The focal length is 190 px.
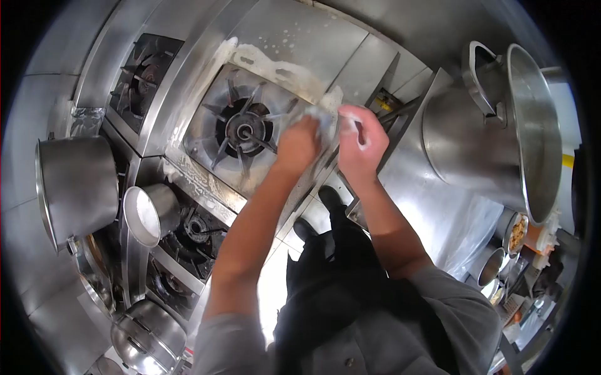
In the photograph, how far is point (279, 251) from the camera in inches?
52.20

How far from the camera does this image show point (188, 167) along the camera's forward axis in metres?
0.528

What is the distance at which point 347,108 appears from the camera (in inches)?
9.10

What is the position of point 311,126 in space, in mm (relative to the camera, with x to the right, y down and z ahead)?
(36, -133, 374)

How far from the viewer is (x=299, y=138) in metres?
0.370

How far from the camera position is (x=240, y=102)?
51.9cm

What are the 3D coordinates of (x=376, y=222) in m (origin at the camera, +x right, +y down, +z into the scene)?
(0.145, 0.052, 0.312)

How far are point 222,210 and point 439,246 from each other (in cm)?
60.8

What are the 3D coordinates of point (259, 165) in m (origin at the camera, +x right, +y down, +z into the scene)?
(-0.090, -0.074, 0.508)

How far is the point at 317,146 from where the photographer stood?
0.402 metres

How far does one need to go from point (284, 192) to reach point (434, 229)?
0.371 metres

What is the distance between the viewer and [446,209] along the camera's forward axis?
0.355 meters

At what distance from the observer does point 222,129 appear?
0.543 m

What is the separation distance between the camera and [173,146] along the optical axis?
520 mm

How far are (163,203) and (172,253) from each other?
0.784 feet

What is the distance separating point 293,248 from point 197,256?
794 mm
